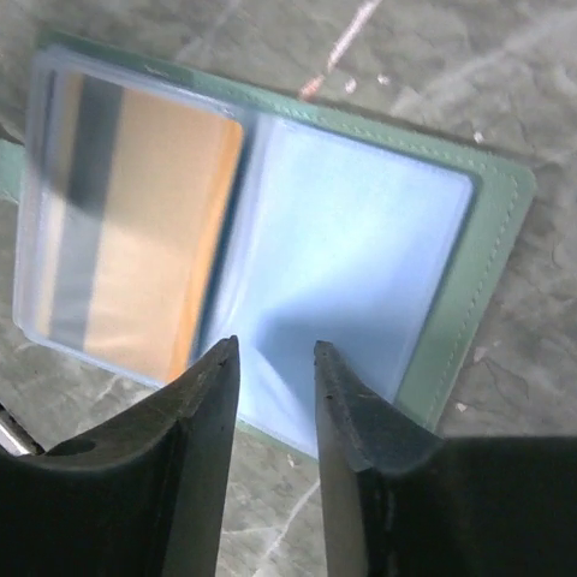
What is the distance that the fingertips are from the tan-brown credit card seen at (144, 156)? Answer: about 2.6 inches
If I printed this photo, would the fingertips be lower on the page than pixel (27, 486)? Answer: no
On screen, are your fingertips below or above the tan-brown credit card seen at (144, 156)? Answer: below
